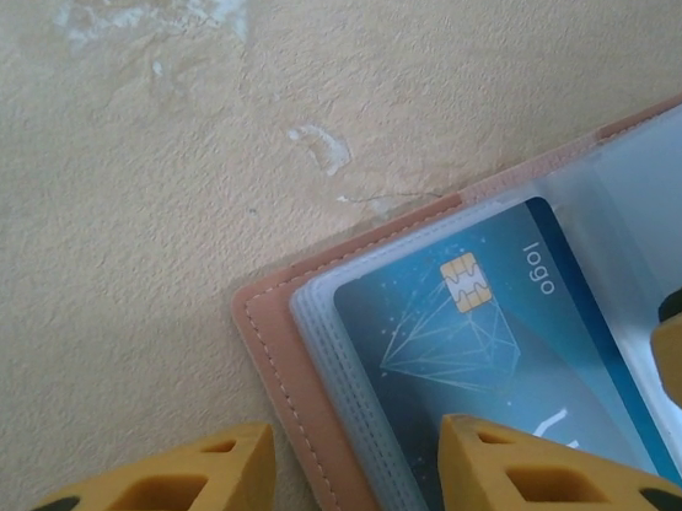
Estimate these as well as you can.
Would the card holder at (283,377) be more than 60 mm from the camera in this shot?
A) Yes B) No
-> A
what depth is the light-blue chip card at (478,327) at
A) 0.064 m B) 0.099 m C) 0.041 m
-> B
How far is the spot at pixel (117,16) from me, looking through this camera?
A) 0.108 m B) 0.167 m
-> A
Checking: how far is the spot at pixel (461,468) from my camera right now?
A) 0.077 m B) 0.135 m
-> A
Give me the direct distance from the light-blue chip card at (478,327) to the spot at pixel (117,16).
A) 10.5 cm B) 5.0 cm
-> A
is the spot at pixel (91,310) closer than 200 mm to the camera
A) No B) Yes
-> B
